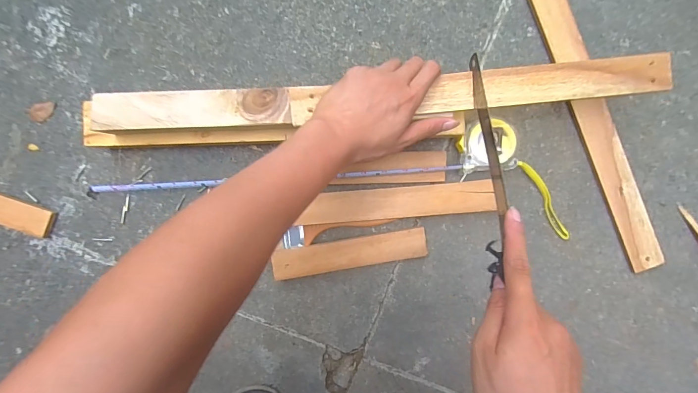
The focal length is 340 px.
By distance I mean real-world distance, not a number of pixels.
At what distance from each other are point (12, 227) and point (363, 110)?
0.492 m

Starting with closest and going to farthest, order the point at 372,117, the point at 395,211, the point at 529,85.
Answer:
the point at 372,117 → the point at 529,85 → the point at 395,211

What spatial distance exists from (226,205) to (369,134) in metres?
0.168

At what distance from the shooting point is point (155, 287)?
0.504 feet

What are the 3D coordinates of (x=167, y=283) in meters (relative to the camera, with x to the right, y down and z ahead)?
(-0.084, 0.040, 0.157)

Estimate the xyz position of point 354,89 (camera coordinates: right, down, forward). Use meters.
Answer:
(0.005, -0.105, 0.334)

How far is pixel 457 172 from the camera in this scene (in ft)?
1.456

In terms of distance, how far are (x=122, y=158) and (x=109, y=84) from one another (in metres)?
0.101

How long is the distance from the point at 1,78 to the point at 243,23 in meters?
0.336

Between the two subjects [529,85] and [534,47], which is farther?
[534,47]

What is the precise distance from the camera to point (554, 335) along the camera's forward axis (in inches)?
10.19

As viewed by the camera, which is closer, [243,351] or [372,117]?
[372,117]

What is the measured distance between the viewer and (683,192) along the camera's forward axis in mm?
453

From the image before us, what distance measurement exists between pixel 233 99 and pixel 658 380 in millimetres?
662

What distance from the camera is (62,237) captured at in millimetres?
458

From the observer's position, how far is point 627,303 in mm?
458

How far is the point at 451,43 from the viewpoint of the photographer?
447 mm

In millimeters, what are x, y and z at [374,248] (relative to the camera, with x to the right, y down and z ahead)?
(33, 66, 435)

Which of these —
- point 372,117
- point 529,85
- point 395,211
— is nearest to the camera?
point 372,117

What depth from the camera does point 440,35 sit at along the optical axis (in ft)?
1.468

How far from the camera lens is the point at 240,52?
17.67 inches

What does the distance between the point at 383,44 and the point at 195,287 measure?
392mm
